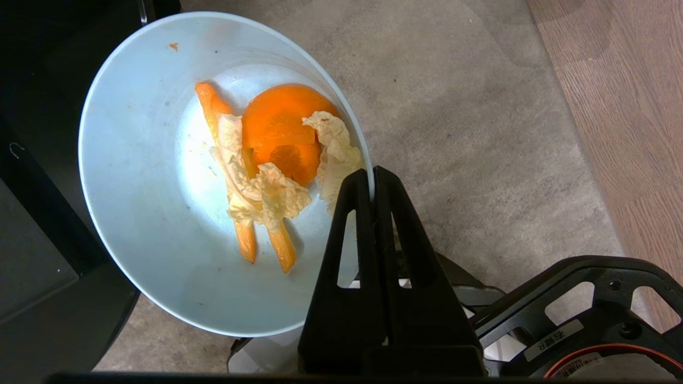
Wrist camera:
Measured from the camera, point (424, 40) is 665 millimetres away.
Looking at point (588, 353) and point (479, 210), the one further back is point (479, 210).
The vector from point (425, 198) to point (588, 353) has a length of 547 millimetres.
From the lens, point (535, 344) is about 232 millimetres away.
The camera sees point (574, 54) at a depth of 649 millimetres.
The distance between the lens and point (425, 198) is 747 millimetres.
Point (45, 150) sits 322 millimetres from the camera.
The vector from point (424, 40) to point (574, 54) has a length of 286 millimetres.
